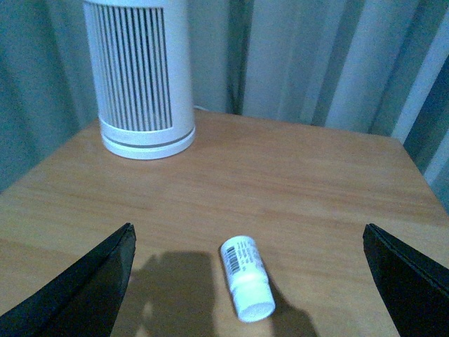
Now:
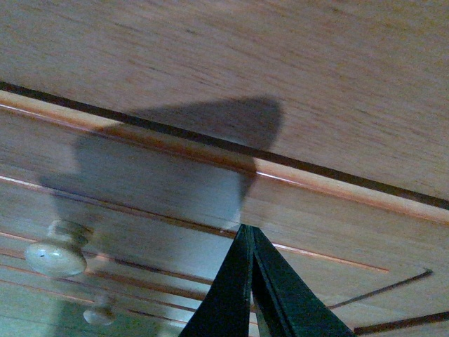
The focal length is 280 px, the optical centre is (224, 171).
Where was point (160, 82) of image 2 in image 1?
out of view
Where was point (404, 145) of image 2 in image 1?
out of view
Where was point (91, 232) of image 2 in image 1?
out of view
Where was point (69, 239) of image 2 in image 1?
out of view
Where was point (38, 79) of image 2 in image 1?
out of view
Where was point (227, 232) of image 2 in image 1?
out of view
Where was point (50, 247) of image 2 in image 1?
out of view
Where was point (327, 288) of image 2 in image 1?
out of view
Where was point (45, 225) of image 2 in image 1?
out of view
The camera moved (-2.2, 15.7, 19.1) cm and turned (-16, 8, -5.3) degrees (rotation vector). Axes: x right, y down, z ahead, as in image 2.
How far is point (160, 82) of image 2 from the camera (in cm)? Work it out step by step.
In image 1: out of view, so can't triangulate
Depth by eye ≈ 6.2 cm
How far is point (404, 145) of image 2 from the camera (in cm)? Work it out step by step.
In image 1: out of view, so can't triangulate
Depth by eye ≈ 6.5 cm
